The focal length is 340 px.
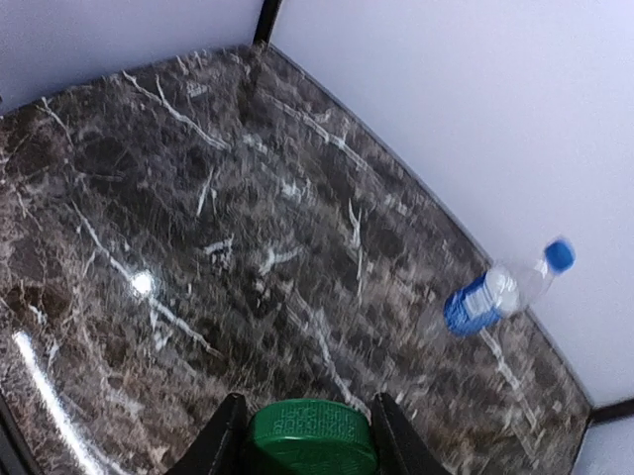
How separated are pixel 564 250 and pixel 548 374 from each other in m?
0.390

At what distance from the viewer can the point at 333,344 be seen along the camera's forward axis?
1.308ft

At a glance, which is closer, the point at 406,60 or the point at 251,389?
the point at 251,389

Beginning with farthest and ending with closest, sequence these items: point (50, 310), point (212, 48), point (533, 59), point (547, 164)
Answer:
point (212, 48), point (547, 164), point (533, 59), point (50, 310)

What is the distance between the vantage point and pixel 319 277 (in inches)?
17.45

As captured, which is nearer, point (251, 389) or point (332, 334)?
point (251, 389)

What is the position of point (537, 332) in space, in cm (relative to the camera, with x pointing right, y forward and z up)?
(44.1, 53.1, -18.2)

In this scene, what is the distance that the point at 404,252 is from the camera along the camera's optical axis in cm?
51.8

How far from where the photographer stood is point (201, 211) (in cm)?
43.7

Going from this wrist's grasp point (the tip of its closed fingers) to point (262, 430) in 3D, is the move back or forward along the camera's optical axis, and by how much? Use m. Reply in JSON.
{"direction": "back", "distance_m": 0.018}

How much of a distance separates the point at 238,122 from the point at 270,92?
0.424 ft

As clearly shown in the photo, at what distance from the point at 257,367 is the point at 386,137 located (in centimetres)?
50.3

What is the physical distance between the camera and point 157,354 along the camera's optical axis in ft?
1.061

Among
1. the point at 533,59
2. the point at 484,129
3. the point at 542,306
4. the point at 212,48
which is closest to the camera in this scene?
the point at 533,59

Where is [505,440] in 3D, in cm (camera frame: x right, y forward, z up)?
(30.1, 39.1, -30.8)

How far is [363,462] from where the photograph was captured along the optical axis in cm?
7.5

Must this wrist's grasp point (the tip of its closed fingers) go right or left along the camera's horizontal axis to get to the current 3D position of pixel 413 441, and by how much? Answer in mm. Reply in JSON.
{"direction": "right", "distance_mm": 27}

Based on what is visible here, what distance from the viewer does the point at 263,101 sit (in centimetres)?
60.7

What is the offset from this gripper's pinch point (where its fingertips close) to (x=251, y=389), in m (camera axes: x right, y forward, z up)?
(-0.061, 0.245, -0.111)

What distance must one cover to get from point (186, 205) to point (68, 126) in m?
0.262

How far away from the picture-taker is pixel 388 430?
77 millimetres

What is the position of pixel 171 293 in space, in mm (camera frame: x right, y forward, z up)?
(-156, 365, -63)

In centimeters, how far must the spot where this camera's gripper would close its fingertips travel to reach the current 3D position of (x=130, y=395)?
29.0

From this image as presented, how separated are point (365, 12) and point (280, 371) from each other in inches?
24.65

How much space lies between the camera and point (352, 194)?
0.547 meters

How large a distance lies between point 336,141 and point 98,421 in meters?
0.569
